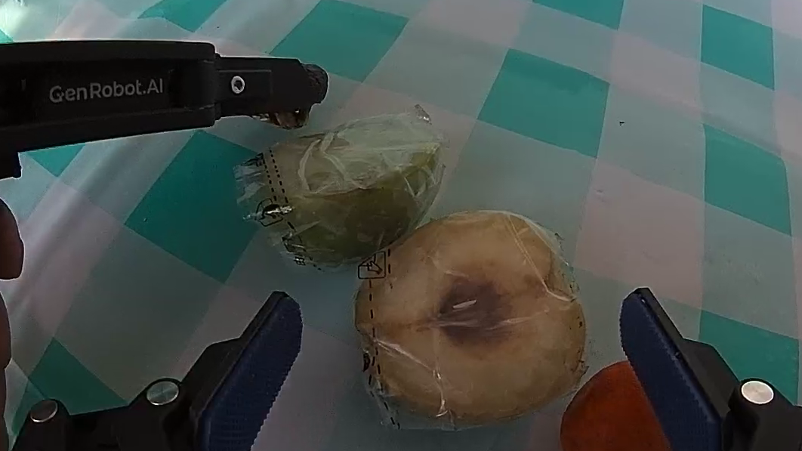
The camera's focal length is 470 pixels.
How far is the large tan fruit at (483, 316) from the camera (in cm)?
12.4
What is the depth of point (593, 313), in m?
0.155
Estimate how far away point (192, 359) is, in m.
0.126
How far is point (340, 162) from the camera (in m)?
0.128
